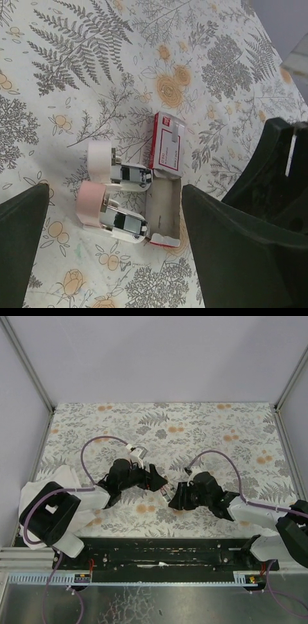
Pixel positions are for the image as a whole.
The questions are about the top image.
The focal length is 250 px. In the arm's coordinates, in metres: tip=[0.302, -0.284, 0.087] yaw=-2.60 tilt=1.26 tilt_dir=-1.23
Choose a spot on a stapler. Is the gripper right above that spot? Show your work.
Stapler: pixel (91, 200)
Where the gripper would land: (105, 191)
Gap right in the picture ~ -0.007 m
Gap up in the picture ~ -0.006 m
Picture right, in the arm's axes = (cos(yaw), sin(yaw)) = (cos(-2.60), sin(-2.60)) = (-0.857, -0.516)
Picture up, in the arm's axes = (-sin(yaw), cos(yaw)) = (0.516, -0.857)
Move = gap right * picture right + gap up * picture up = -0.007 * (-0.857, -0.516) + (-0.006) * (0.516, -0.857) = (0.003, 0.009) m
Target = tip + move = (0.302, -0.284) + (0.003, 0.009) = (0.305, -0.275) m
Distance to move = sqrt(0.003**2 + 0.009**2) = 0.009 m
Lined up (within 0.02 m)? 0.009 < 0.02, so yes
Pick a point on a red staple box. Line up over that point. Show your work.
Red staple box: pixel (167, 142)
Where the gripper would land: (105, 191)
Gap right in the picture ~ 0.102 m
Gap up in the picture ~ 0.071 m
Picture right, in the arm's axes = (cos(yaw), sin(yaw)) = (cos(-2.60), sin(-2.60)) = (-0.857, -0.516)
Picture up, in the arm's axes = (-sin(yaw), cos(yaw)) = (0.516, -0.857)
Move = gap right * picture right + gap up * picture up = 0.102 * (-0.857, -0.516) + 0.071 * (0.516, -0.857) = (-0.051, -0.113) m
Target = tip + move = (0.302, -0.284) + (-0.051, -0.113) = (0.251, -0.397) m
Distance to move = sqrt((-0.051)**2 + (-0.113)**2) = 0.124 m
Lined up to begin with (within 0.02 m)? 0.124 >= 0.02, so no
